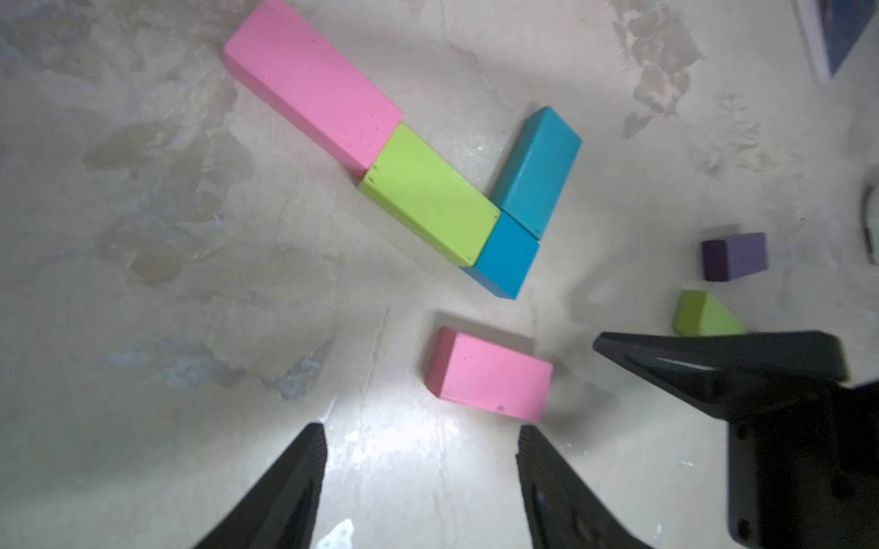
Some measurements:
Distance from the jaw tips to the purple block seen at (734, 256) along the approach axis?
about 5.6 in
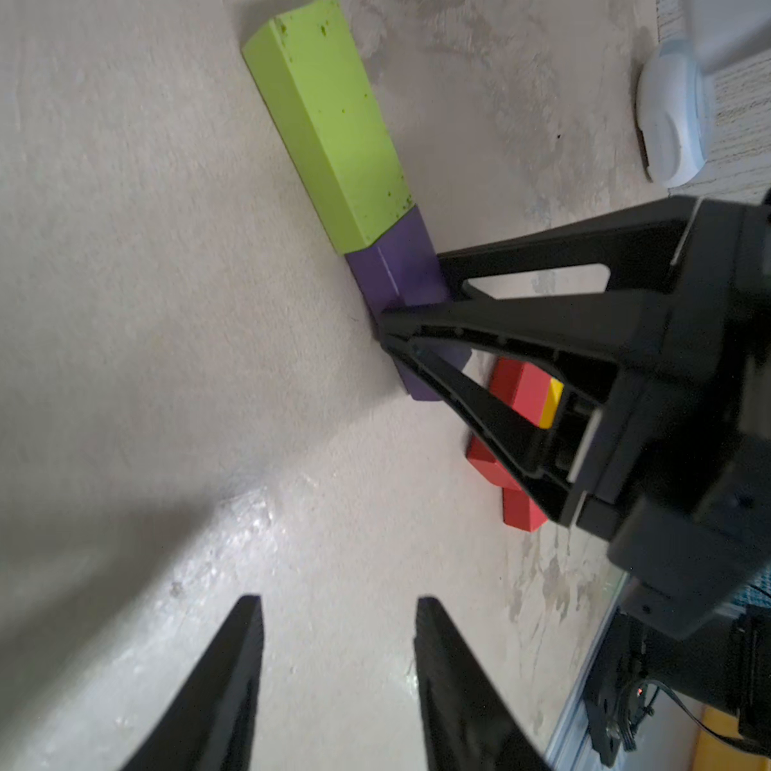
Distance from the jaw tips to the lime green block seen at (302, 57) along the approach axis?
about 3.0 in
